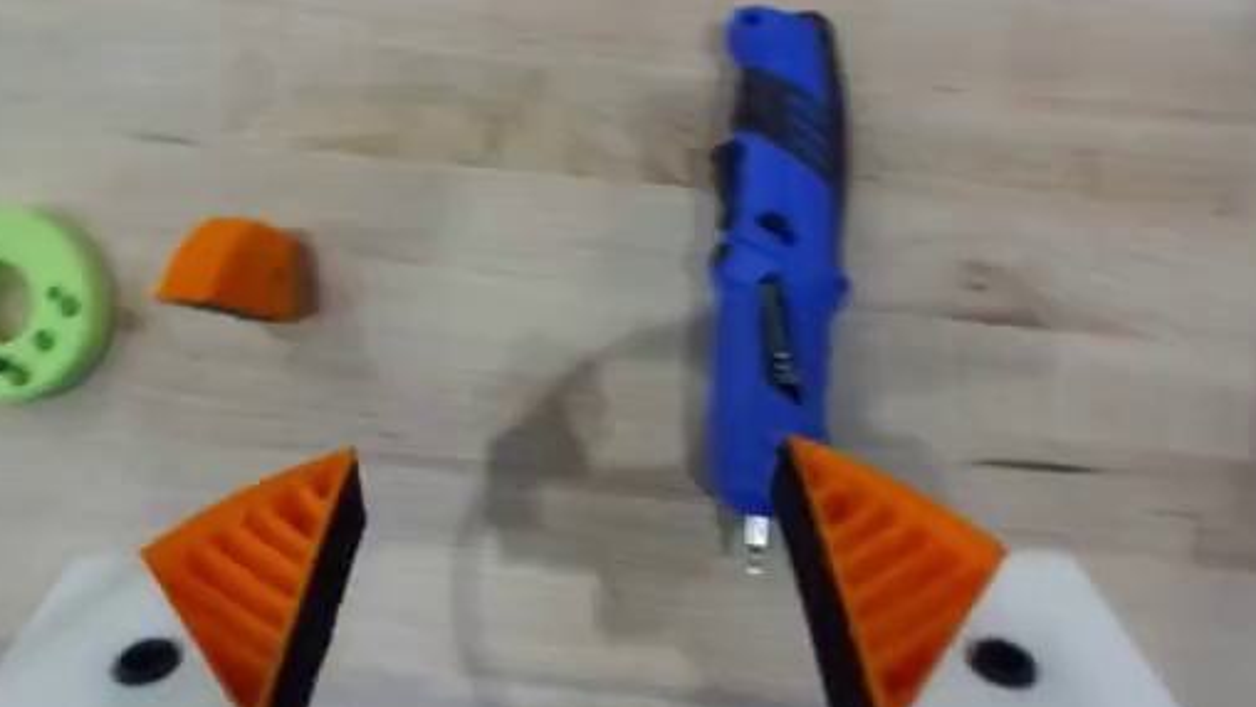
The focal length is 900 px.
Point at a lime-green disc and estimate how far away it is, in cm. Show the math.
Pixel: (18, 369)
Opposite edges: (6, 206), (6, 401)
Apparent span = 401 − 206 = 195 px
Actual span ≈ 8.6 cm
Depth = focal length × actual span / apparent span = 900 × 8.6 / 195 = 39.7 cm
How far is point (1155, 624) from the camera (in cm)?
38.9
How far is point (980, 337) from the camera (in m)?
0.391
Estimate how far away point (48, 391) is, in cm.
40.7
